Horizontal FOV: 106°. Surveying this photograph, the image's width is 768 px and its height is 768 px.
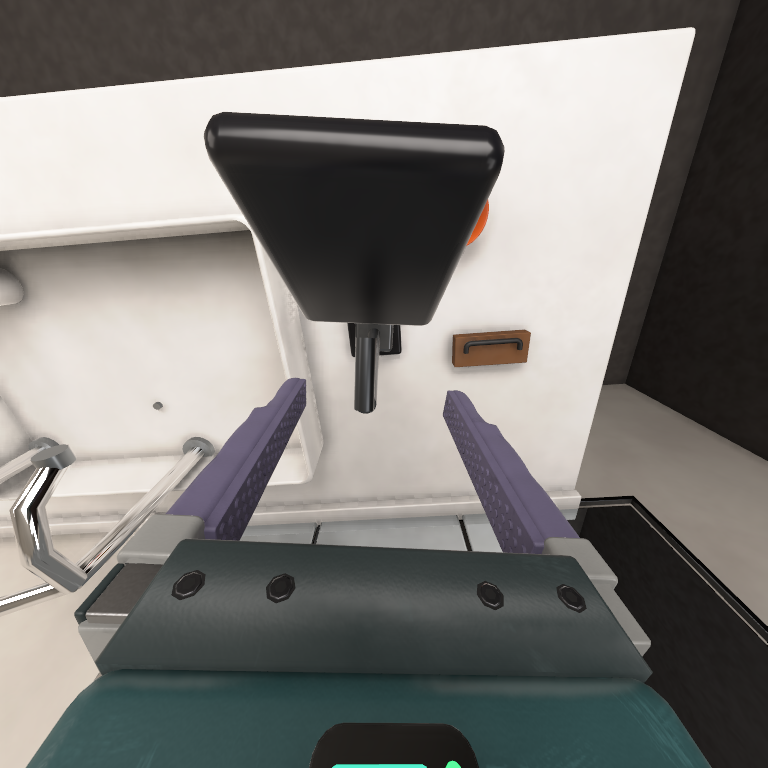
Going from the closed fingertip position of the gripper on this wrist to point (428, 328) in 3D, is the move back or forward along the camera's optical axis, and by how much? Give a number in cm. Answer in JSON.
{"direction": "forward", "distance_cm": 38.6}

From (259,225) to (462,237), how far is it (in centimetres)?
10.3

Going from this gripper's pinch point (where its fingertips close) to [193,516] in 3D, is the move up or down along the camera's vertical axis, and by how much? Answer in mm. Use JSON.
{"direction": "down", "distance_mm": 24}

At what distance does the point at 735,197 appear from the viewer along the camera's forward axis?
1026 mm

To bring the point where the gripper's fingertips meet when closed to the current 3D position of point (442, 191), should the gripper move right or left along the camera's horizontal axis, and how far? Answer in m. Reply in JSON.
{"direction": "right", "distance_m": 0.029}

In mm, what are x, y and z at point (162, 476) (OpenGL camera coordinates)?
(-472, -197, -614)

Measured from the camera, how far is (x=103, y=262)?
50.6cm

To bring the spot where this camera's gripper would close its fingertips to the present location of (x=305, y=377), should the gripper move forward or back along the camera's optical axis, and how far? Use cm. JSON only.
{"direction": "forward", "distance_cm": 39.0}

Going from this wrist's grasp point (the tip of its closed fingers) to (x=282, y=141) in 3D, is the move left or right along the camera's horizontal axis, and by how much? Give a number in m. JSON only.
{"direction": "left", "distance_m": 0.034}

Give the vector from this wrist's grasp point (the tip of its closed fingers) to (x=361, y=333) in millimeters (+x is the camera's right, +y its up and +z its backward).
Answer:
(-37, 100, -358)

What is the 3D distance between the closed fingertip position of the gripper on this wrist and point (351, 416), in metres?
0.477

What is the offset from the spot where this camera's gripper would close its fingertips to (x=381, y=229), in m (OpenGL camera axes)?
(0.003, 0.085, 0.024)

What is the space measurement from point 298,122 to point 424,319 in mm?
164

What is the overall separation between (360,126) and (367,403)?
18.1 cm

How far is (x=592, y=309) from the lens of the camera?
539 millimetres

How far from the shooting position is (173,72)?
1052 millimetres

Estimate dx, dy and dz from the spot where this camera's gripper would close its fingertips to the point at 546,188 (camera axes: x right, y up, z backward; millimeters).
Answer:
(264, 321, -292)

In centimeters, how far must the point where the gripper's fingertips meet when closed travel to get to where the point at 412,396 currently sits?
45.2

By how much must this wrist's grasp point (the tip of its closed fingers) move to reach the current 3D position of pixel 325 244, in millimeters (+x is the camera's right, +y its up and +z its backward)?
(-28, 84, 11)

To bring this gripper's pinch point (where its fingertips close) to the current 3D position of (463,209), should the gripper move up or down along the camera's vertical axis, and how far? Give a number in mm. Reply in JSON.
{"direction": "up", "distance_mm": 87}
